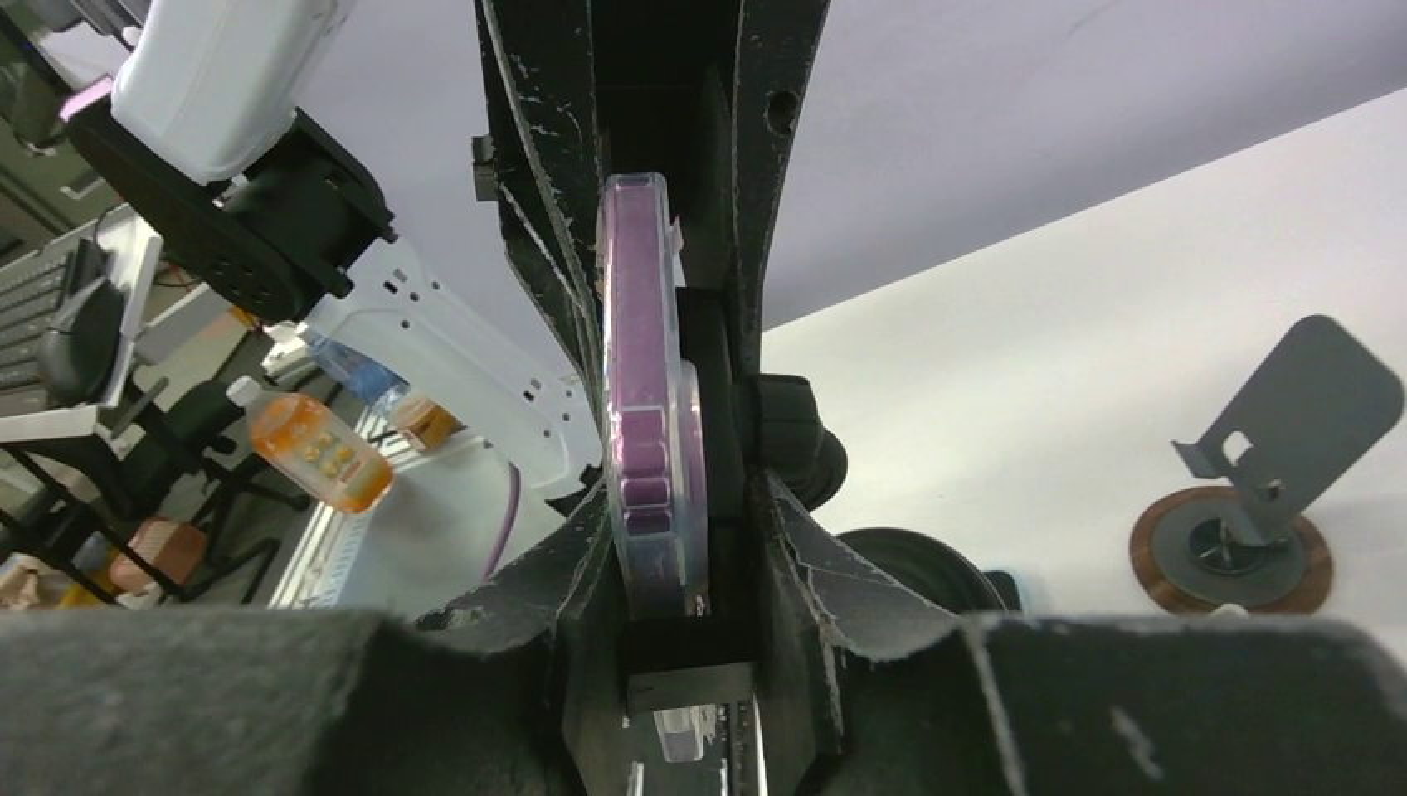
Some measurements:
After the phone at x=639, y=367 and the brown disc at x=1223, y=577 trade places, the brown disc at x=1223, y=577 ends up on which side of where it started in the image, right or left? Left
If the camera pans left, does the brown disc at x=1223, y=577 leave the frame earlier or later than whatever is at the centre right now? Earlier
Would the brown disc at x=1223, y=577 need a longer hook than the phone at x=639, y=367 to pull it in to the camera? Yes
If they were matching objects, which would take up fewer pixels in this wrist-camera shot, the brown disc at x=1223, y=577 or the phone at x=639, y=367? The brown disc
